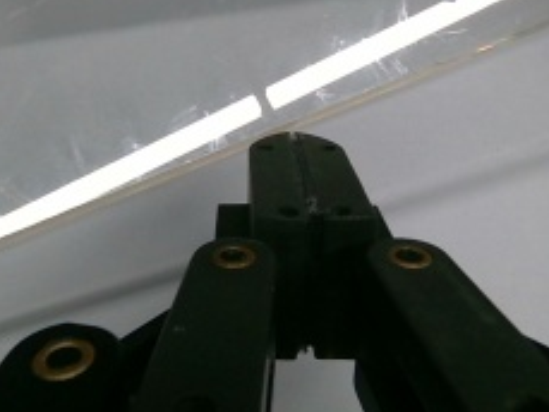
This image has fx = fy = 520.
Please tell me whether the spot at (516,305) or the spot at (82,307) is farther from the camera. The spot at (516,305).
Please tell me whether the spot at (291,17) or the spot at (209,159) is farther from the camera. The spot at (291,17).
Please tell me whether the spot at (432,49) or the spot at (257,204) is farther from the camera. The spot at (432,49).
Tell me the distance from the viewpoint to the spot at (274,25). 6.0 in.
